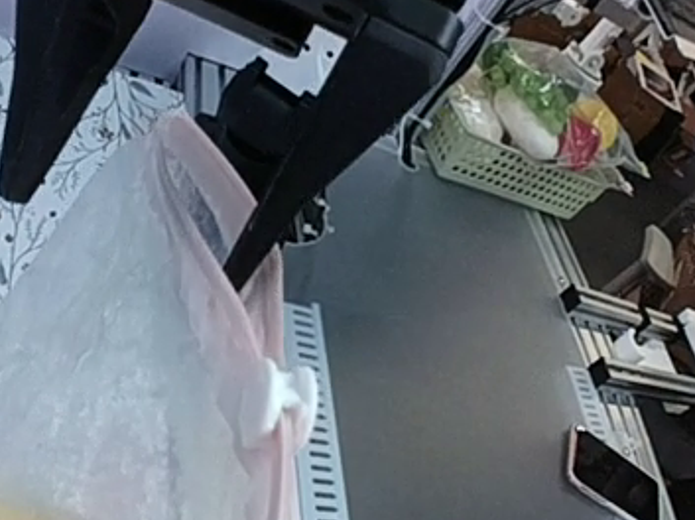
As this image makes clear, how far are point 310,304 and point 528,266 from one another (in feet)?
1.20

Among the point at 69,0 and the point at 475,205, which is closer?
the point at 69,0

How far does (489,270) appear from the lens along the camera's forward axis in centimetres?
78.4

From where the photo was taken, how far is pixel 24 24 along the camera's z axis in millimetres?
139

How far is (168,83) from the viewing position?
707mm

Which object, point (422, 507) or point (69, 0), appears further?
point (422, 507)

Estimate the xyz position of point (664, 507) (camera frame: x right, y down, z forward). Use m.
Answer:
(0.371, 0.280, 0.684)

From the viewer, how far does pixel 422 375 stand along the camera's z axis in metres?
0.61

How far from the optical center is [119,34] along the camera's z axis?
0.578ft

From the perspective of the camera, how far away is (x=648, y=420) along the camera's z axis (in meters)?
0.80

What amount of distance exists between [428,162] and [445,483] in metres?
0.45

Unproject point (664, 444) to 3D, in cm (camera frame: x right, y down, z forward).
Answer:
(41.4, 23.5, 78.6)

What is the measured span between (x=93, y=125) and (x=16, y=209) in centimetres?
13.9

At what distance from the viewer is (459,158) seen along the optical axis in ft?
2.76

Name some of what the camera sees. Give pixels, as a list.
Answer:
- pink zipper strip [272, 475]

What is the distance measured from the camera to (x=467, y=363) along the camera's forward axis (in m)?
0.66

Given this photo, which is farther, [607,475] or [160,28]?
[160,28]

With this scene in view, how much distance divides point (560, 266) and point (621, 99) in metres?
3.04
